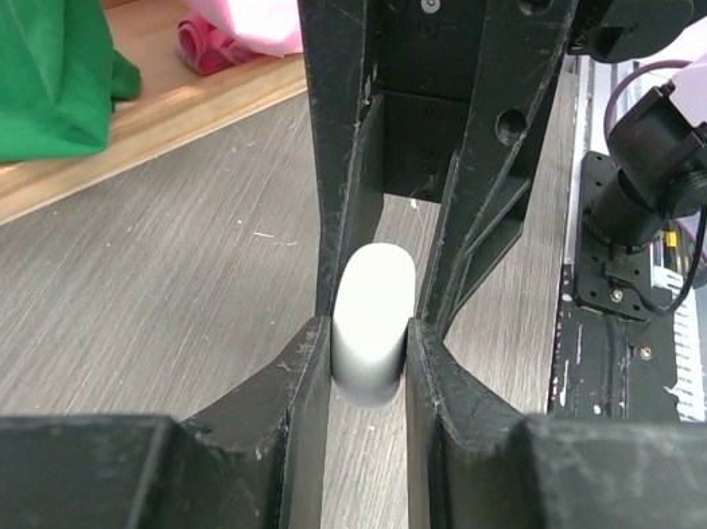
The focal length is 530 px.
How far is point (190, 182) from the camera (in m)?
0.479
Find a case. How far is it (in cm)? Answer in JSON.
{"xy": [373, 314], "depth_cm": 13.5}
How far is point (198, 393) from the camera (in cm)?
37.8
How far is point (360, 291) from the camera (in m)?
0.140
